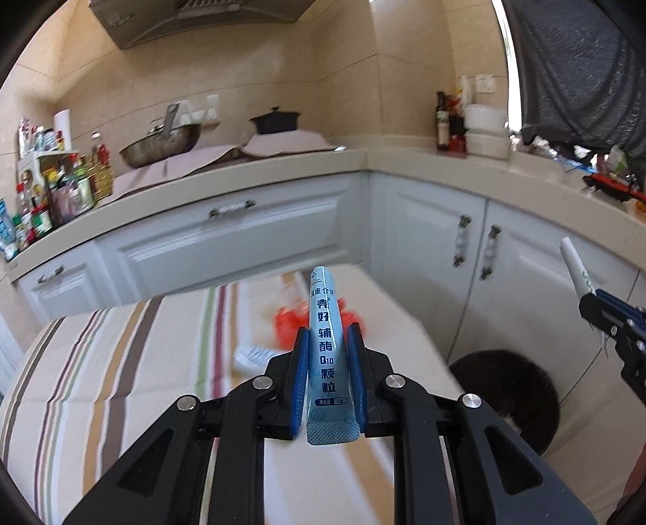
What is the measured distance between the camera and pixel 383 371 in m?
0.09

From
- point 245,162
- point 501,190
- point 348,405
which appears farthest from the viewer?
point 245,162

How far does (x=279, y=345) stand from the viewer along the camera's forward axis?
278 mm

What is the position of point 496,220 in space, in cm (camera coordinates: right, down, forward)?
(33.5, -8.5, 40.0)

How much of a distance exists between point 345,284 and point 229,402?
0.33 metres

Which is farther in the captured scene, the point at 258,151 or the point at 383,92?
the point at 383,92

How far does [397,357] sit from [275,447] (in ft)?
0.51

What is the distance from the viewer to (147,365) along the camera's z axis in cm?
24.4

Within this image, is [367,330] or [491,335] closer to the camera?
[367,330]

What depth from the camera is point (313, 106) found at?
107.4cm

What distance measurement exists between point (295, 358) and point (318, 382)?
17 mm

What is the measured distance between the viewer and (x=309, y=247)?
74.7 centimetres

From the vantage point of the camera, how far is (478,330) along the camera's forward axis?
498mm

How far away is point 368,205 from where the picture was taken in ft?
2.55

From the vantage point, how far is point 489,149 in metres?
0.67

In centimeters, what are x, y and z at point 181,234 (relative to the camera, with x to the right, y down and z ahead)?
(-35.6, -7.2, 56.2)

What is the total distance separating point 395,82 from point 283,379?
3.134ft

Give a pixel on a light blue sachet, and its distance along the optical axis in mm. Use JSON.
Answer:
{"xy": [327, 324], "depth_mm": 114}

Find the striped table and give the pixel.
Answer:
(118, 365)
